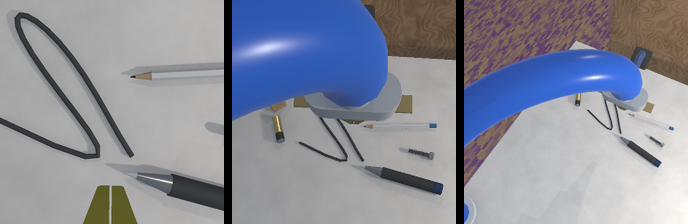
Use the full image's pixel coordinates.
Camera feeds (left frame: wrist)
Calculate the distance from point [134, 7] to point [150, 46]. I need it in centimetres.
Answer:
About 3.3 cm.
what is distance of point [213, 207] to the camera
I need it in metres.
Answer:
Around 0.212 m.
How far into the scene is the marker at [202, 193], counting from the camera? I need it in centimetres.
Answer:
It's about 20.9 cm away.
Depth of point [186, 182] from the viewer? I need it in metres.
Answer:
Maybe 0.211 m.
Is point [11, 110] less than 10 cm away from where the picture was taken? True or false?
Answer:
False.
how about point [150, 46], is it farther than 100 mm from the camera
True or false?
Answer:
True.
